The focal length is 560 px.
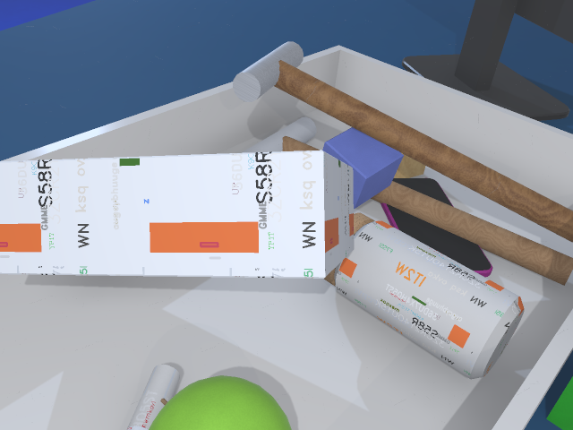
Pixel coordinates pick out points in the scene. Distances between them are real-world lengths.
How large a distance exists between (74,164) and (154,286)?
174mm

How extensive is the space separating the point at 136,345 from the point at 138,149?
20.3 centimetres

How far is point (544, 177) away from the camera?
59.7cm

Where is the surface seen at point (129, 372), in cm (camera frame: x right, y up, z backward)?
(-10.6, -10.6, -38.0)

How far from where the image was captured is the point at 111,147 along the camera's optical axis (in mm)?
502

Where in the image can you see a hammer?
(397, 136)

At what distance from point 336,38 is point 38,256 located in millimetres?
771

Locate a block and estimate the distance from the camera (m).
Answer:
[365, 162], 0.502 m

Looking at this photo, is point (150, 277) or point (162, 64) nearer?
point (150, 277)

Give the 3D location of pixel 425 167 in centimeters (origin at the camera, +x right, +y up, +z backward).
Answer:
(15.7, 5.4, -63.5)

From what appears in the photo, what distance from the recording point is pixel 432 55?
0.940m

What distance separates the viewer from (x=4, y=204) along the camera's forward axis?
0.304m

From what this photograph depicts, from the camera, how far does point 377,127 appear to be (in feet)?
1.673

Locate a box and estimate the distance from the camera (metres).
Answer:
(177,215), 0.283 metres

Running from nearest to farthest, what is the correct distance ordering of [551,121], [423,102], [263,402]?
[263,402] < [423,102] < [551,121]

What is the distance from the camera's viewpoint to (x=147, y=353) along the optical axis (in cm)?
39.4

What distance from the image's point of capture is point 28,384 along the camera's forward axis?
365 mm

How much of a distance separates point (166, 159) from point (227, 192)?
0.037 metres

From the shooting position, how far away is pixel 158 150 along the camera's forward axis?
0.549 m

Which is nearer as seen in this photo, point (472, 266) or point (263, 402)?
point (263, 402)
